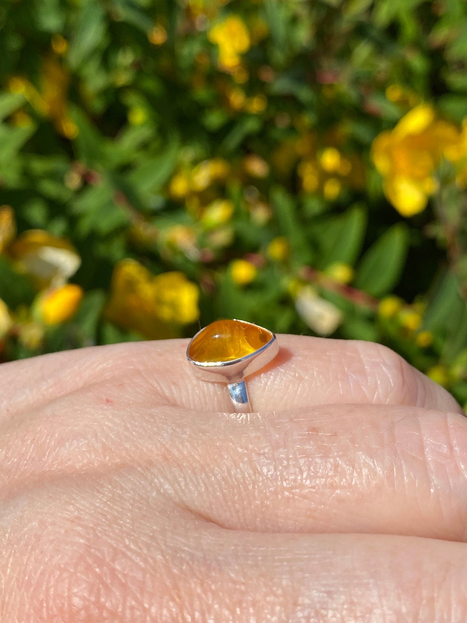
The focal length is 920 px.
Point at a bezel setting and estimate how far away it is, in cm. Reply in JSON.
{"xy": [235, 364], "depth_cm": 12.9}
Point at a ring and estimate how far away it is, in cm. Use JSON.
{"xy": [232, 356], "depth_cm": 12.9}
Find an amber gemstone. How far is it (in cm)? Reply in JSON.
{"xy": [227, 341], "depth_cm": 12.9}
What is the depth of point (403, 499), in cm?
11.9
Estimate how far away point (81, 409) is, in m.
0.13
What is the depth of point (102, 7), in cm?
18.2
